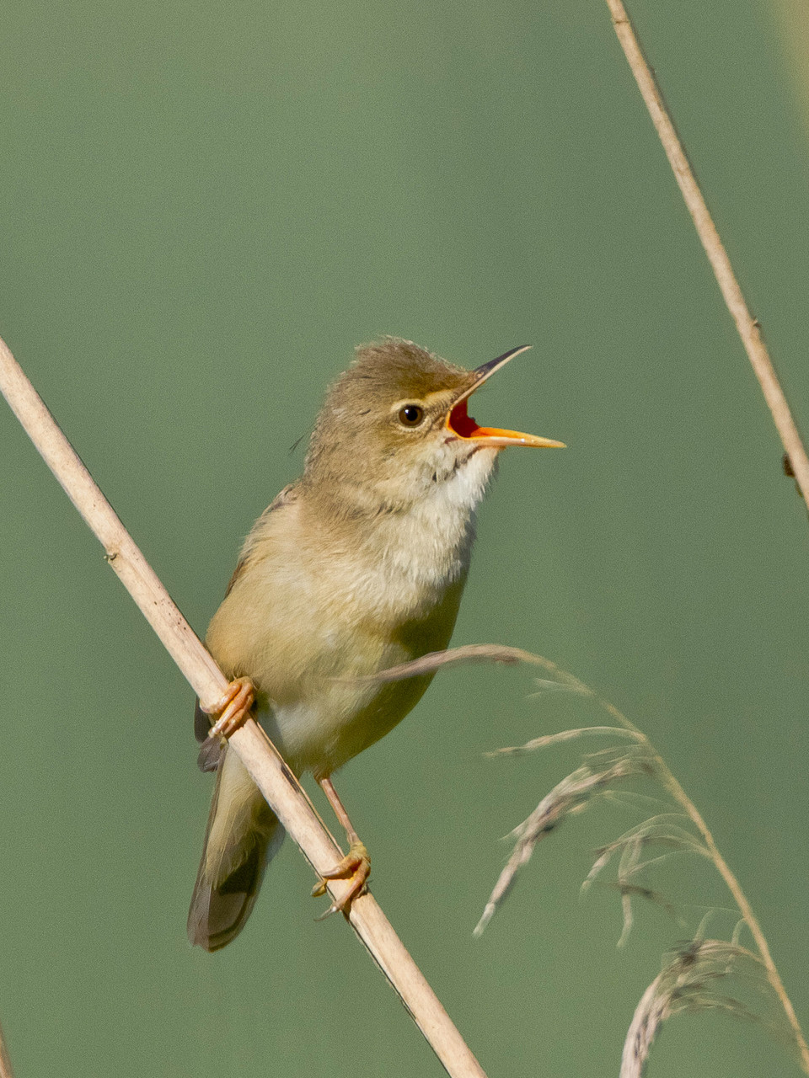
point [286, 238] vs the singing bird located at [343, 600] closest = the singing bird located at [343, 600]
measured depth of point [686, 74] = 33.0 cm
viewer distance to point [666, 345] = 31.7 cm
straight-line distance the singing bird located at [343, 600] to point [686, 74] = 15.3 cm
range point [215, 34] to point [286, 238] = 6.0 cm
